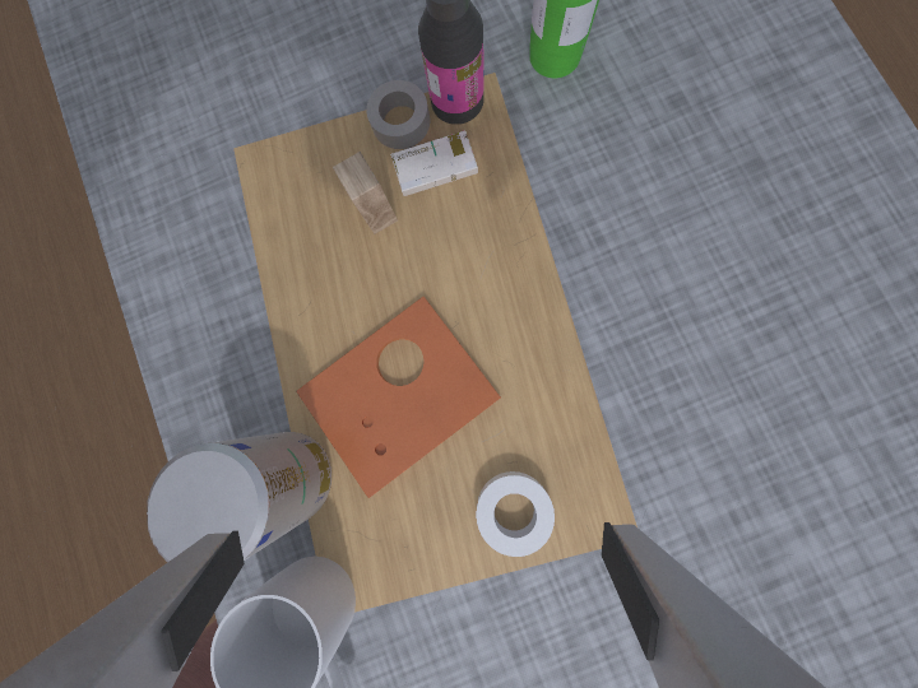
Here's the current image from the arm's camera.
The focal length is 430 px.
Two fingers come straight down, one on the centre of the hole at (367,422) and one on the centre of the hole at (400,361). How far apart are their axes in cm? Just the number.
5.5
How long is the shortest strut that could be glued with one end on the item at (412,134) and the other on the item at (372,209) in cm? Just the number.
4.4
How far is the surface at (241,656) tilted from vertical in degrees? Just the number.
1
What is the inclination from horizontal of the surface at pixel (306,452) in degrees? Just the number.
90
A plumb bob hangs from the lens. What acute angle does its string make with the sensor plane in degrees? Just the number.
81
